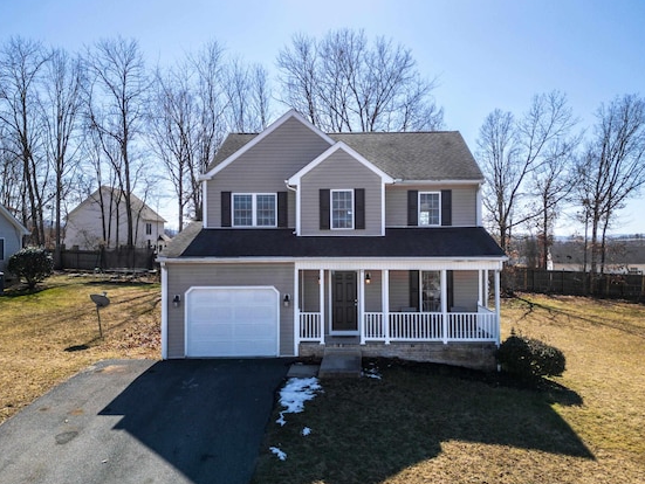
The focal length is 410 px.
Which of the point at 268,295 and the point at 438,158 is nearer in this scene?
the point at 268,295

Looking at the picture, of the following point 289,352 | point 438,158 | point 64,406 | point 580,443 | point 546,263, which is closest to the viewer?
point 580,443

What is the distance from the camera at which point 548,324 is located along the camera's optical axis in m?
19.1

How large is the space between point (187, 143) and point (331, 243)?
23.1 meters

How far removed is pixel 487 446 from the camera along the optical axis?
712cm

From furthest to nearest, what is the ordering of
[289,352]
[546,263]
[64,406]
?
[546,263], [289,352], [64,406]

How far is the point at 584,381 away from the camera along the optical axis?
36.5 ft

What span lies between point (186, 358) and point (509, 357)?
9307mm

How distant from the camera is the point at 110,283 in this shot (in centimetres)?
2722

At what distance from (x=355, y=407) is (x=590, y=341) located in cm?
1254

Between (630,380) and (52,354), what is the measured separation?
1707cm

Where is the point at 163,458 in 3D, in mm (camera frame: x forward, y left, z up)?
(6633, 2547, -3489)

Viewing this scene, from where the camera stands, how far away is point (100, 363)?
467 inches

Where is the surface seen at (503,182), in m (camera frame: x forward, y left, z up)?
(31.54, -14.27, 4.63)

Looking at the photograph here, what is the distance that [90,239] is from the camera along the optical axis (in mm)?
46233

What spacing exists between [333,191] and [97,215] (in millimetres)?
42728

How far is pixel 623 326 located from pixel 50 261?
1197 inches

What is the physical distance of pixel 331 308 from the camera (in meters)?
13.3

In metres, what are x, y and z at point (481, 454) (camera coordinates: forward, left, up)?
(6.81, -2.72, -3.62)

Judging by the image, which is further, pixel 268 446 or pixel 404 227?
pixel 404 227

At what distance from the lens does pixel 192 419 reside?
26.8ft

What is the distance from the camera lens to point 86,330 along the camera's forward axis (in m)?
15.8
